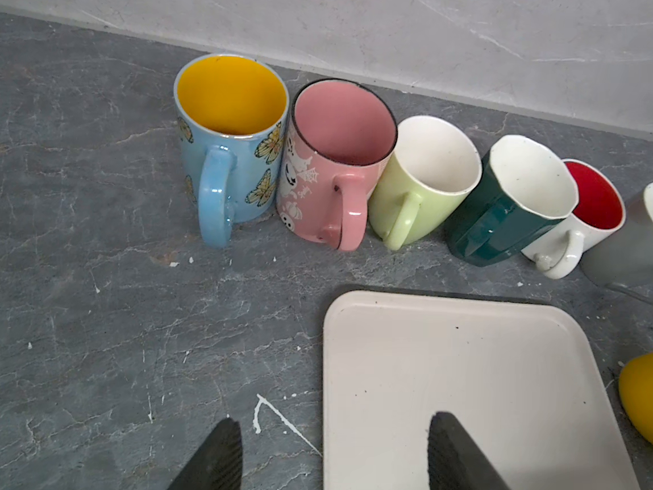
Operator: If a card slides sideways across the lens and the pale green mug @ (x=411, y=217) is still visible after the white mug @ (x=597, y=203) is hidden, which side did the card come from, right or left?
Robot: Right.
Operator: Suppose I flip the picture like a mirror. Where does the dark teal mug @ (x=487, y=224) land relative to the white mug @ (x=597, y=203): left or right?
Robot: Right.
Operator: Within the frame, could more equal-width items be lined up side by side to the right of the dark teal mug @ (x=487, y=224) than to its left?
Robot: No.
